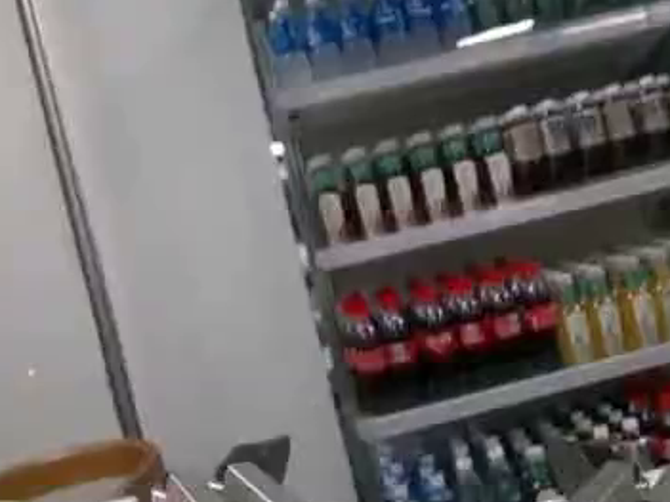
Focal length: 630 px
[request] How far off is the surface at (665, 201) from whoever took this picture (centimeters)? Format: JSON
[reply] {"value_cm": 158}
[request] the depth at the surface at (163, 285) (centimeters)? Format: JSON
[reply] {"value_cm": 185}
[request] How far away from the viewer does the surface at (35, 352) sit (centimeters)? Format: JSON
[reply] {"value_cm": 186}
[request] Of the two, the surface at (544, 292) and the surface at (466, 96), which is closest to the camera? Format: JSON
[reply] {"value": "surface at (544, 292)"}
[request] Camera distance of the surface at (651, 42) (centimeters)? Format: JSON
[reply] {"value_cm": 144}
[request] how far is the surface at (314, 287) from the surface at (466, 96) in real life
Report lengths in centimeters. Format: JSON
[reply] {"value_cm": 72}
